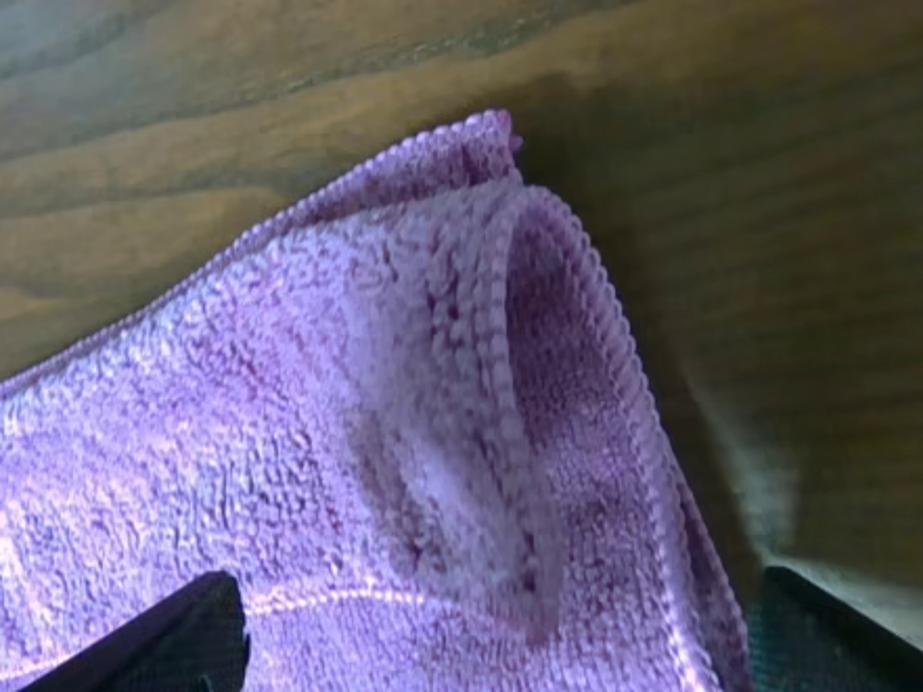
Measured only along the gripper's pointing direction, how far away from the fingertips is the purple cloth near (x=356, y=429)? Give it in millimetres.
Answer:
roughly 24 millimetres
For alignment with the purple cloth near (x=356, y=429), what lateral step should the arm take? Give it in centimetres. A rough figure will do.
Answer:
2 centimetres to the left
